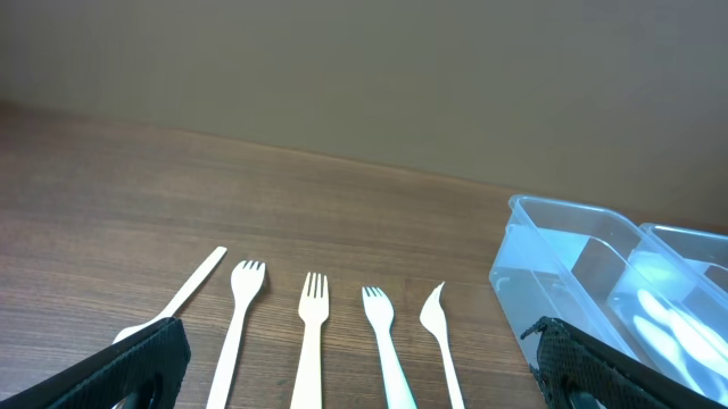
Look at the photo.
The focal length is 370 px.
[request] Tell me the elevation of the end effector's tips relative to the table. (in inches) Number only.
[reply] 6.8
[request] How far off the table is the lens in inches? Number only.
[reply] 9.8
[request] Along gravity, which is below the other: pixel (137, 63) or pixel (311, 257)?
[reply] pixel (311, 257)
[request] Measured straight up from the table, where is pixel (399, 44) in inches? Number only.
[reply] 7.6
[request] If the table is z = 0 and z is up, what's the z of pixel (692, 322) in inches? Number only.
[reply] 2.3
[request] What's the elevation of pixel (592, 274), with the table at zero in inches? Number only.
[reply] 1.3
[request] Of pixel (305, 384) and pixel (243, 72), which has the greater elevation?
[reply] pixel (243, 72)
